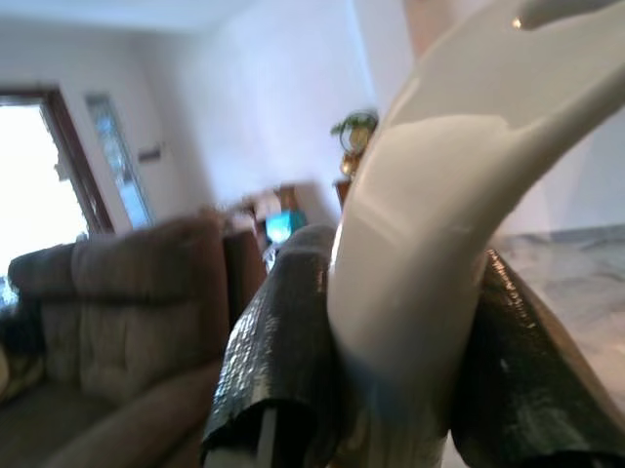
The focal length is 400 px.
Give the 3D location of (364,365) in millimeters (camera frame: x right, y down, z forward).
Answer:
(8, 20, 57)

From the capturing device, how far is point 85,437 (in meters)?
0.895

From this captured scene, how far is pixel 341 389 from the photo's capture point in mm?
59

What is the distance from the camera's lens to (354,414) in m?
0.060

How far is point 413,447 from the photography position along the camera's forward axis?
0.209 feet

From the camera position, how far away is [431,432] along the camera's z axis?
2.48 inches

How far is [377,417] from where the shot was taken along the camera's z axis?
2.37 inches

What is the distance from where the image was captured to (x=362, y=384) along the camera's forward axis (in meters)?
0.058

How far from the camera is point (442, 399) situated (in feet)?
0.196

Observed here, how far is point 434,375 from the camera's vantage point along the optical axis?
0.058m
